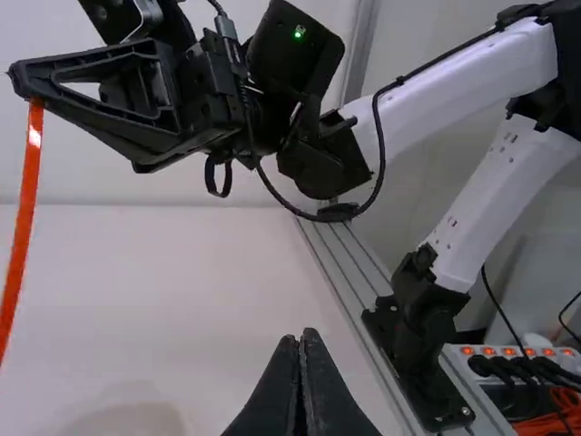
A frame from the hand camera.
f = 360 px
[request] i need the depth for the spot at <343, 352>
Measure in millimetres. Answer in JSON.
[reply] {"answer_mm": 550}
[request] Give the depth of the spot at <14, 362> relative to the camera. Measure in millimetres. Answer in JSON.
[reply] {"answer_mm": 455}
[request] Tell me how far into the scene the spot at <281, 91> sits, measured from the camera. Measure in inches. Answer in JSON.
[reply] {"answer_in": 11.4}
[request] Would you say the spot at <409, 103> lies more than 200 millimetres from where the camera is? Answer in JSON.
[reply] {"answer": true}
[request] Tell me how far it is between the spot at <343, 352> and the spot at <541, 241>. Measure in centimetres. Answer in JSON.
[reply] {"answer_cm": 96.2}
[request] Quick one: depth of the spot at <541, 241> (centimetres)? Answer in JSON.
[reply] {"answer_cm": 115.8}
